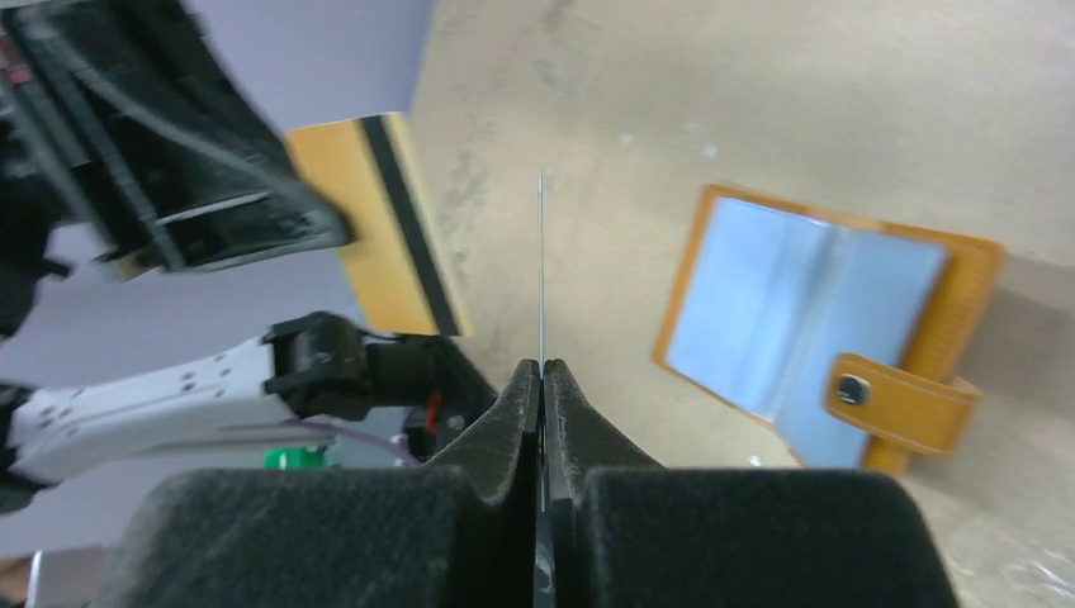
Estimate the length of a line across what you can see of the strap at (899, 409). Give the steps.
Actual span ≈ 2.2 cm
Endpoints: (892, 442), (908, 373)
Span in pixels = √((908 - 892)² + (442 - 373)²) = 71 px
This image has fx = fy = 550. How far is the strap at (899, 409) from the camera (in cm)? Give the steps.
Depth = focal length × actual span / span in pixels = 550 × 2.2 / 71 = 17.0 cm
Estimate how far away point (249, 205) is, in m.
0.212
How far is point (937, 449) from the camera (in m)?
0.160
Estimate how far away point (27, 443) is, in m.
0.415
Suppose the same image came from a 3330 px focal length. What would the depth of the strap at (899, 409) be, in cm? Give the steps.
Depth = focal length × actual span / span in pixels = 3330 × 2.2 / 71 = 103.2 cm
